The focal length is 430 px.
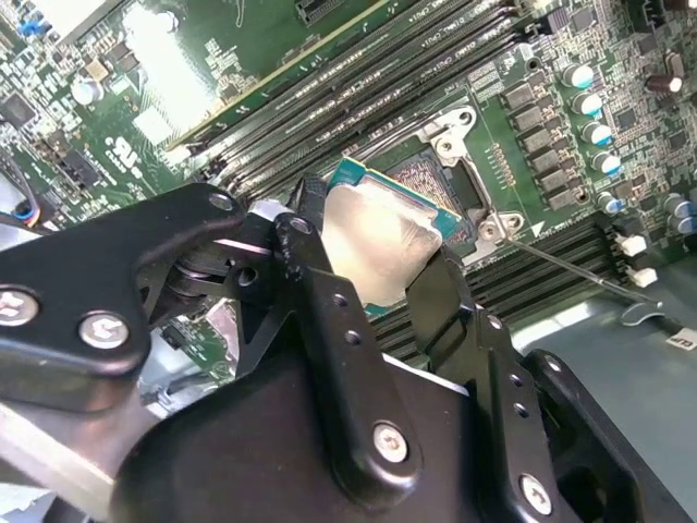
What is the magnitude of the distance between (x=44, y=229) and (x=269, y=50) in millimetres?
134

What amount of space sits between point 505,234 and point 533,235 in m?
0.015

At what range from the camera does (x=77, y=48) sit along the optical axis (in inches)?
6.68

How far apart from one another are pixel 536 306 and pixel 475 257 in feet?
0.153

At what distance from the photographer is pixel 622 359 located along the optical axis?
193 millimetres

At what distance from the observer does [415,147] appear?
7.34 inches

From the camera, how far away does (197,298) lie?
3.91 inches

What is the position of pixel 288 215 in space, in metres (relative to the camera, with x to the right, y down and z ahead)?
(-0.015, -0.012, 0.114)

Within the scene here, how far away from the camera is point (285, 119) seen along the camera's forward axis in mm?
180

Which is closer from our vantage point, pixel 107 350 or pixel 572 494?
pixel 107 350

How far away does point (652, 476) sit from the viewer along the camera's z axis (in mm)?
87

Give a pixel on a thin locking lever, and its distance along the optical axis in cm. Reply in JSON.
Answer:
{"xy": [566, 267], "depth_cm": 20.7}

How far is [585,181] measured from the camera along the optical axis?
19.3cm

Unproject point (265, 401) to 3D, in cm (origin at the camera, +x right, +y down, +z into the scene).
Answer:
(-1.2, 2.2, 6.6)

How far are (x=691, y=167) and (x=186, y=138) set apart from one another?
214 mm

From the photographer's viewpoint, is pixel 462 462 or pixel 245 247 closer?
pixel 462 462

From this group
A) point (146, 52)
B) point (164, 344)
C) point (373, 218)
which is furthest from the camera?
point (164, 344)

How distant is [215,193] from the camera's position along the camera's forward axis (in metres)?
0.107

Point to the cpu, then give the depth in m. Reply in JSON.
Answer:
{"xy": [381, 245], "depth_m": 0.144}
